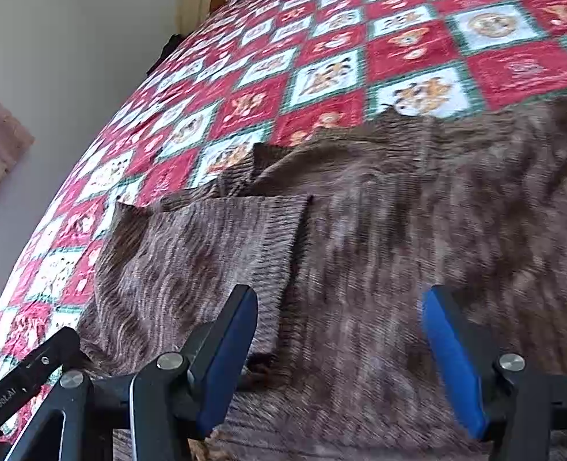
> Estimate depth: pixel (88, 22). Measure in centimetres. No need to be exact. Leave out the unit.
156
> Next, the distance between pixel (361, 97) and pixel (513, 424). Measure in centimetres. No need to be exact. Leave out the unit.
29
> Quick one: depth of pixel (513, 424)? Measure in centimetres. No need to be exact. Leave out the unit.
4
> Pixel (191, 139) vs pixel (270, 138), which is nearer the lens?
pixel (270, 138)
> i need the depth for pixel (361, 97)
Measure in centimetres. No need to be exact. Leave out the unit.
29
